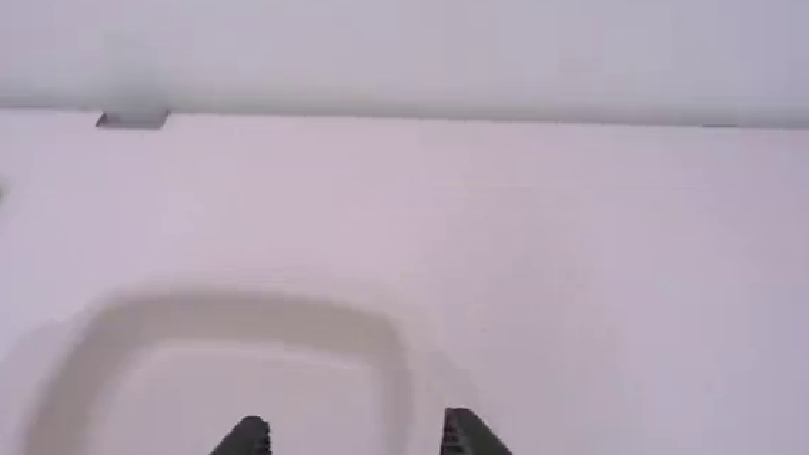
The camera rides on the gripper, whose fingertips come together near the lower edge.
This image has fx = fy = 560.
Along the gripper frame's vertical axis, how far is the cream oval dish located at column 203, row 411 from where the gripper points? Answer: For the arm to point straight at the cream oval dish located at column 203, row 411, its up/down shift in the gripper's frame is 14.7 centimetres down.
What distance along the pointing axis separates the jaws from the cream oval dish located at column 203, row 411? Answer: For the fingertips to be even with the cream oval dish located at column 203, row 411, the arm must advance 16.4 centimetres.
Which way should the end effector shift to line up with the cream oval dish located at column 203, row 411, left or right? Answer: Relative to my fingers, the cream oval dish located at column 203, row 411 is on my left.
